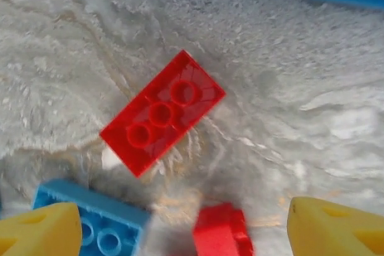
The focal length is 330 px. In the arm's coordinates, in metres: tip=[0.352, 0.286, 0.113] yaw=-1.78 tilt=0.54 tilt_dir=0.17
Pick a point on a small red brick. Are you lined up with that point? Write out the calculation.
Small red brick: pixel (220, 243)
Spot straight below the gripper: (218, 164)
Offset right in the image ≈ 0.004 m
Offset up in the image ≈ -0.032 m
Image right, in the arm's axes = (cos(yaw), sin(yaw)) = (cos(-1.78), sin(-1.78)) = (-0.208, -0.978)
Image up, in the arm's axes = (-sin(yaw), cos(yaw)) = (0.978, -0.208)
Move = offset right × image right + offset up × image up = 0.004 × (-0.208, -0.978) + (-0.032) × (0.978, -0.208) = (-0.032, 0.003) m
Goal = tip + move = (0.352, 0.286) + (-0.032, 0.003) = (0.320, 0.289) m
Length of the move = √((-0.032)² + 0.003²) = 0.032 m
Lined up (within 0.02 m)? 0.032 ≥ 0.02, so no
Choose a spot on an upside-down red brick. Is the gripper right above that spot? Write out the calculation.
Upside-down red brick: pixel (163, 111)
Spot straight below the gripper: (218, 164)
Offset right in the image ≈ -0.025 m
Offset up in the image ≈ 0.030 m
Image right, in the arm's axes = (cos(yaw), sin(yaw)) = (cos(-1.78), sin(-1.78)) = (-0.208, -0.978)
Image up, in the arm's axes = (-sin(yaw), cos(yaw)) = (0.978, -0.208)
Move = offset right × image right + offset up × image up = -0.025 × (-0.208, -0.978) + 0.030 × (0.978, -0.208) = (0.035, 0.018) m
Goal = tip + move = (0.352, 0.286) + (0.035, 0.018) = (0.387, 0.304) m
Length of the move = √(0.035² + 0.018²) = 0.039 m
Lined up (within 0.02 m)? 0.039 ≥ 0.02, so no
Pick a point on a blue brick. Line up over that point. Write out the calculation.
Blue brick: pixel (100, 227)
Spot straight below the gripper: (218, 164)
Offset right in the image ≈ -0.063 m
Offset up in the image ≈ -0.031 m
Image right, in the arm's axes = (cos(yaw), sin(yaw)) = (cos(-1.78), sin(-1.78)) = (-0.208, -0.978)
Image up, in the arm's axes = (-sin(yaw), cos(yaw)) = (0.978, -0.208)
Move = offset right × image right + offset up × image up = -0.063 × (-0.208, -0.978) + (-0.031) × (0.978, -0.208) = (-0.017, 0.068) m
Goal = tip + move = (0.352, 0.286) + (-0.017, 0.068) = (0.335, 0.354) m
Length of the move = √((-0.017)² + 0.068²) = 0.070 m
Already lined up (within 0.02 m)? 0.070 ≥ 0.02, so no
